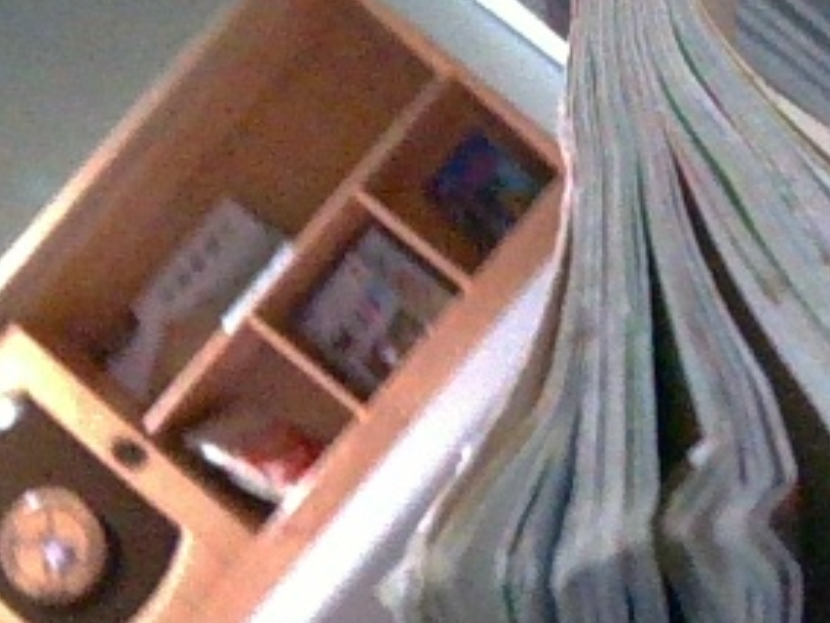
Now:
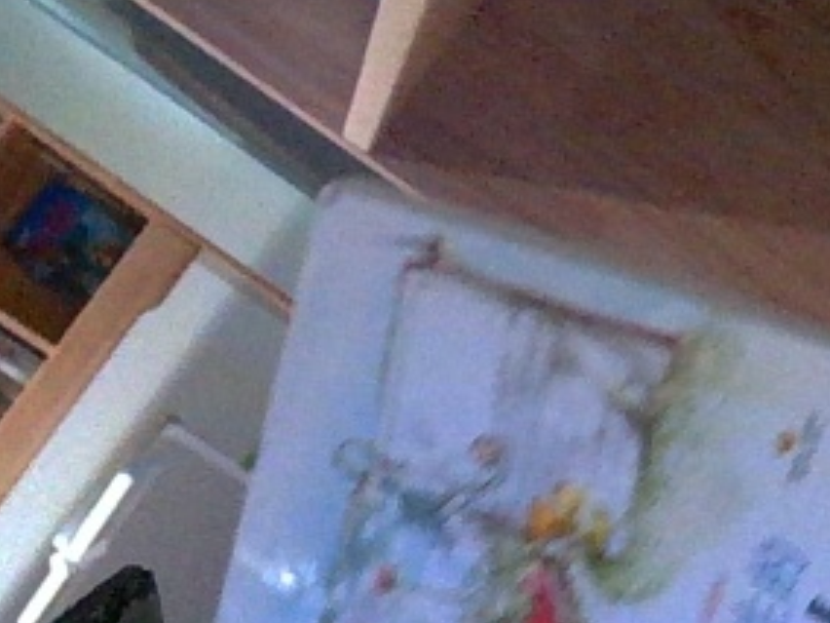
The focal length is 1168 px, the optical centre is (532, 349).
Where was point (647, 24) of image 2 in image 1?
out of view
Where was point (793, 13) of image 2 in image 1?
out of view
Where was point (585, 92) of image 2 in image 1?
out of view
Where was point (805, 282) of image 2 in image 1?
out of view
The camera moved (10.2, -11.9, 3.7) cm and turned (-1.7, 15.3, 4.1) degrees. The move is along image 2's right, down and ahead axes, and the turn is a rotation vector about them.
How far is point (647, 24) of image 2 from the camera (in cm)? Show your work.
Match in image 1: out of view, so can't triangulate
Depth by eye ≈ 67.7 cm
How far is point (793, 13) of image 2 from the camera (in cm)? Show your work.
Match in image 1: out of view, so can't triangulate
Depth by eye ≈ 70.6 cm
